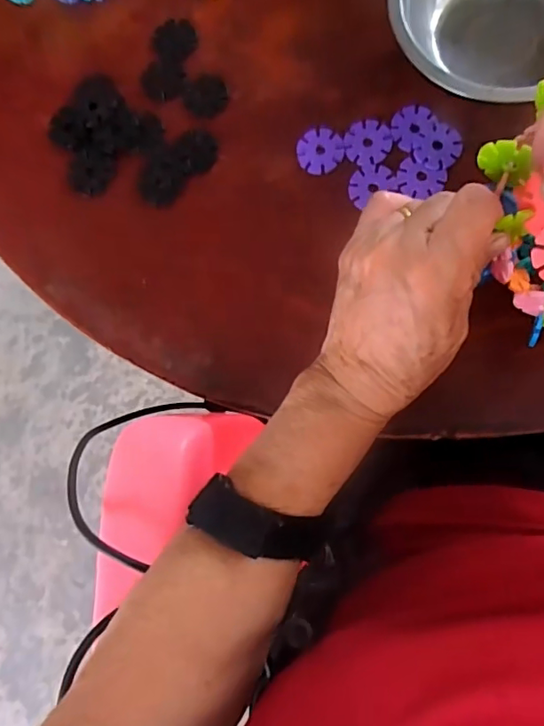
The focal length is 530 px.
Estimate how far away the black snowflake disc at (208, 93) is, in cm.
37.2
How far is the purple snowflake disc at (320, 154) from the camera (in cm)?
35.4
